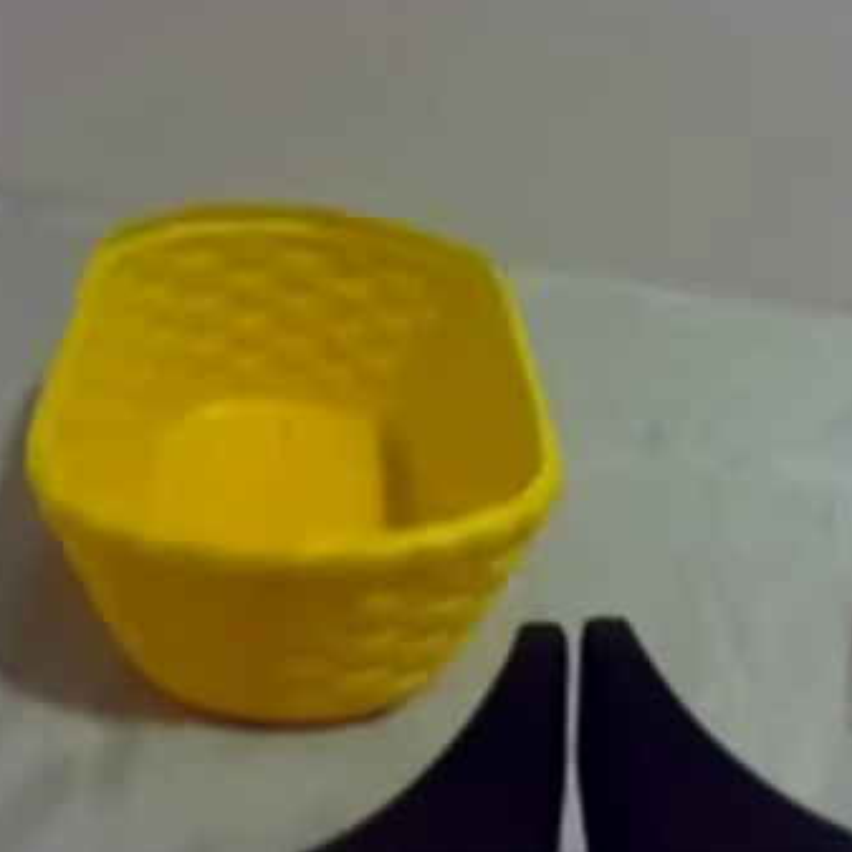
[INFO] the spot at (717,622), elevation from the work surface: 0.0 cm.
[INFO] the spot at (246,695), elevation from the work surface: 2.8 cm.
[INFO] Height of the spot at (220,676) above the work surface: 4.0 cm.
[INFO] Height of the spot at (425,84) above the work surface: 12.5 cm.
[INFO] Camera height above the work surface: 32.7 cm.
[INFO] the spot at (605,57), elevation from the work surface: 16.5 cm.
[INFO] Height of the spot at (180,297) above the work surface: 7.3 cm.
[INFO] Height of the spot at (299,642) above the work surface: 6.8 cm.
